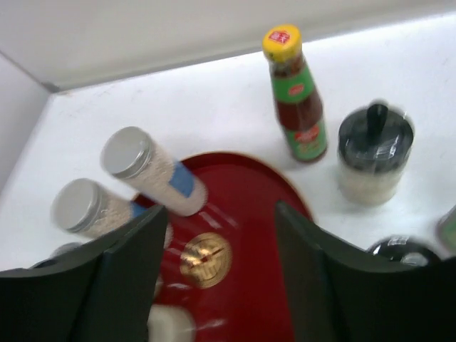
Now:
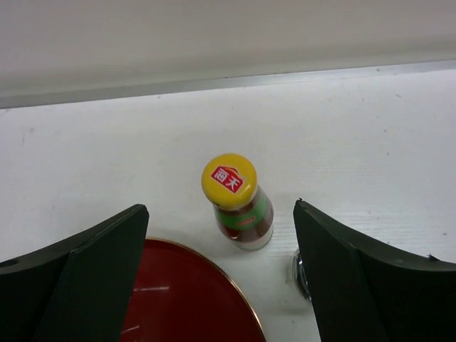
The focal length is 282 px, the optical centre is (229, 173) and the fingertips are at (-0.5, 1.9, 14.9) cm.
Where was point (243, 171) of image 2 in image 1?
[290, 30]
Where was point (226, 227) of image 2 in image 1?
[280, 103]
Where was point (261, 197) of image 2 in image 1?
[308, 70]
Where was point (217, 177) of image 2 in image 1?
[273, 37]
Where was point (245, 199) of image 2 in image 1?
[291, 51]
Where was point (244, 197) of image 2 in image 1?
[290, 48]
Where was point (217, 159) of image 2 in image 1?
[273, 28]
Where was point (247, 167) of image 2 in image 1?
[293, 29]
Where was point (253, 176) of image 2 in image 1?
[297, 34]
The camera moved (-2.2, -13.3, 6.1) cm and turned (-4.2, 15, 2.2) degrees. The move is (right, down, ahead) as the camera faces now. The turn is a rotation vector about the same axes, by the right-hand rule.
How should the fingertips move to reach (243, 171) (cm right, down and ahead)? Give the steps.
Same point in image 1: (290, 30)
Lens distortion: small
Without the rotation = (290, 30) rotated by (4.2, -15, -2.2) degrees = (210, 5)
Shift in y = 5 - 171 = -166 px
Pixels from centre = 5 - 173 = -168 px
Depth = (focal length * move down - pixels from centre * move ahead) / shift = (282 * (-13.3) - (-168) * 6.1) / (-166) = (-3750.6 - (-1024.8)) / (-166) = -2725.8 / (-166) = 16.4 cm
Right of the camera = (x - centre x) * depth / focal length = (243 - 229) * 16.4 / 282 = 0.8 cm
Down from the camera = (y - centre y) * depth / focal length = (171 - 173) * 16.4 / 282 = -0.1 cm
From the fingertips = (right, down, depth) - fingertips = (0.8, -0.1, 16.4) - (-0.5, 1.9, 14.9) = (1.3, -2.0, 1.5) cm
If I closed now, would that point be between the fingertips? no
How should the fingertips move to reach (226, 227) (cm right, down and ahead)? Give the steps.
Same point in image 1: (280, 103)
Lens distortion: small
Without the rotation = (280, 103) rotated by (4.2, -15, -2.2) degrees = (203, 81)
Shift in y = 81 - 227 = -146 px
Pixels from centre = 81 - 173 = -92 px
Depth = (focal length * move down - pixels from centre * move ahead) / shift = (282 * (-13.3) - (-92) * 6.1) / (-146) = (-3750.6 - (-561.2)) / (-146) = -3189.4 / (-146) = 21.8 cm
Right of the camera = (x - centre x) * depth / focal length = (226 - 229) * 21.8 / 282 = -0.2 cm
Down from the camera = (y - centre y) * depth / focal length = (227 - 173) * 21.8 / 282 = 4.2 cm
From the fingertips = (right, down, depth) - fingertips = (-0.2, 4.2, 21.8) - (-0.5, 1.9, 14.9) = (0.3, 2.3, 6.9) cm
If I closed now, would that point be between the fingertips? no
